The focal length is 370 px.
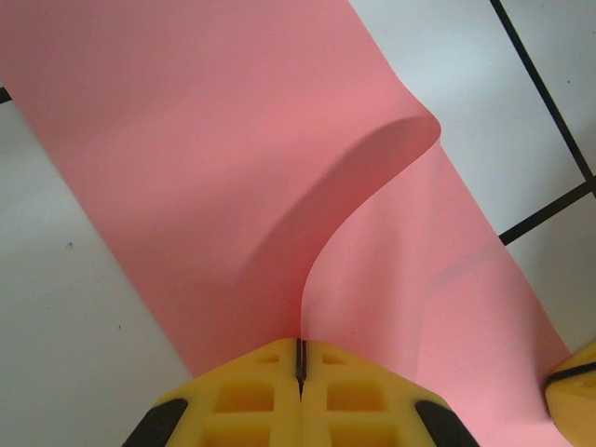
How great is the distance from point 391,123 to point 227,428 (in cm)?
9.4

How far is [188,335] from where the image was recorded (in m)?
0.10

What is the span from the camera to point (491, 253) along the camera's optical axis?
0.12 meters

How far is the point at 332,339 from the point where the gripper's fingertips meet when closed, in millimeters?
11

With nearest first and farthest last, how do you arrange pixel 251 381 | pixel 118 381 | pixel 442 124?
pixel 251 381 < pixel 118 381 < pixel 442 124

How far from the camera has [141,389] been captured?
3.65 inches

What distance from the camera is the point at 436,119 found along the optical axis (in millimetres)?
117

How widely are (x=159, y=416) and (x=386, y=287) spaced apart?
0.221ft

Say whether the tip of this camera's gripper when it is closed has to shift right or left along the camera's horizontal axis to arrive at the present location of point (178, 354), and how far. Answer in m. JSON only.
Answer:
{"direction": "left", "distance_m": 0.032}

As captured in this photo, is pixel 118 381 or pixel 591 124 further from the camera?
pixel 591 124

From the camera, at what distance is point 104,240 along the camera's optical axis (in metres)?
0.10

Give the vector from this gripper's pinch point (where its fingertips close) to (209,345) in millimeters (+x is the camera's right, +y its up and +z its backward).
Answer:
(-24, 3, -3)

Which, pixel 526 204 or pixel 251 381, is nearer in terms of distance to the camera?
pixel 251 381

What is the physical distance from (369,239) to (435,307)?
0.098 feet

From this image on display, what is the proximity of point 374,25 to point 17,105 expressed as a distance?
0.10 m

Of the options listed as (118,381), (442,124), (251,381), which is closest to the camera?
(251,381)

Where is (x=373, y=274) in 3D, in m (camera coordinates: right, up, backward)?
(0.022, -0.014, -0.104)

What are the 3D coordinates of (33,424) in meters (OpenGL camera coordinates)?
(-0.063, -0.048, -0.087)

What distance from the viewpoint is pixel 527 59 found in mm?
127

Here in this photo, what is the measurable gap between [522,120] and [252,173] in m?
0.09

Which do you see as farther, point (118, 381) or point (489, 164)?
point (489, 164)

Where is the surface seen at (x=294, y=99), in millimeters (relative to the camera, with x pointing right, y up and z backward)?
(0, 37, -109)

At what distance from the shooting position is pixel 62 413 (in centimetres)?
8.9

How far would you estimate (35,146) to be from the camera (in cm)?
9.4

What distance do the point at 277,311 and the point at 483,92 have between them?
98 millimetres

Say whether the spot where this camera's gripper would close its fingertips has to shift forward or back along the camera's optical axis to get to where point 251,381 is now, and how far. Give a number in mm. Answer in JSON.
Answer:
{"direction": "back", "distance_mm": 23}

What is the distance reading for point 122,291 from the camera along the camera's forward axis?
0.310 feet
